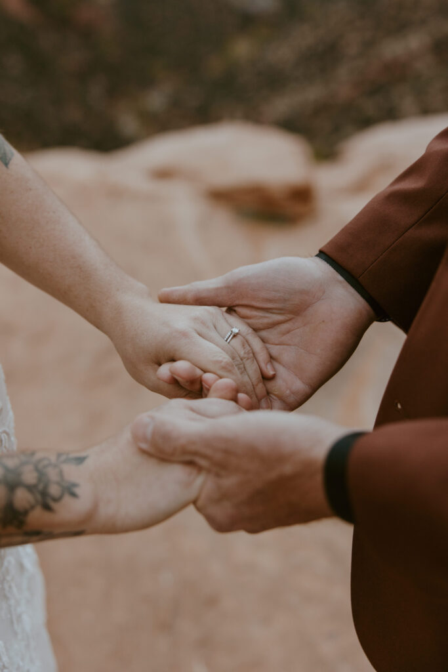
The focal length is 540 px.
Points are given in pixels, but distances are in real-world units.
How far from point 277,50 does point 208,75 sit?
2.07 ft

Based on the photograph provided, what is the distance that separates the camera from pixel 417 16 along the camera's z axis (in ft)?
14.0

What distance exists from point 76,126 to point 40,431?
10.0ft

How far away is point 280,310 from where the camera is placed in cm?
133

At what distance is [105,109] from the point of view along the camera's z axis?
4.63 m

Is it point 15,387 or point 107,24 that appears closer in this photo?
point 15,387

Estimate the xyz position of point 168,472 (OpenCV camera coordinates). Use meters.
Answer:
(-0.09, 0.23, 0.92)

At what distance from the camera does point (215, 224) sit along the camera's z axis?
3.23 metres

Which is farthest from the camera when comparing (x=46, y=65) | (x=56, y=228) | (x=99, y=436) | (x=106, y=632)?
(x=46, y=65)

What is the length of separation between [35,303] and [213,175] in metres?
1.32

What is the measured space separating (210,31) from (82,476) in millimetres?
4951

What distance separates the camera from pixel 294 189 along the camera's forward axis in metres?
3.17

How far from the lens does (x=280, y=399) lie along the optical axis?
1.30 meters

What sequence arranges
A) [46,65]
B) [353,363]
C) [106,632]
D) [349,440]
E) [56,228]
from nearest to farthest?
[349,440] → [56,228] → [106,632] → [353,363] → [46,65]

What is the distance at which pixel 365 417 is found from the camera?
2.66 metres

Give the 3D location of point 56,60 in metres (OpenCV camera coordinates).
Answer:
(-1.36, -2.25, 4.45)

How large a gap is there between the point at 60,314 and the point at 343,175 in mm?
2128

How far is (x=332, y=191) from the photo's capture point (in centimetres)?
354

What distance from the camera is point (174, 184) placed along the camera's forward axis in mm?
3287

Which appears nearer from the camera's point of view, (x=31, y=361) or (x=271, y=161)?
(x=31, y=361)

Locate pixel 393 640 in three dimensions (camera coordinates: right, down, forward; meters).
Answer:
(0.30, 0.54, 0.96)

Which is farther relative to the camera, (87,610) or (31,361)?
(31,361)

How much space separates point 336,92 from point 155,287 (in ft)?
8.58
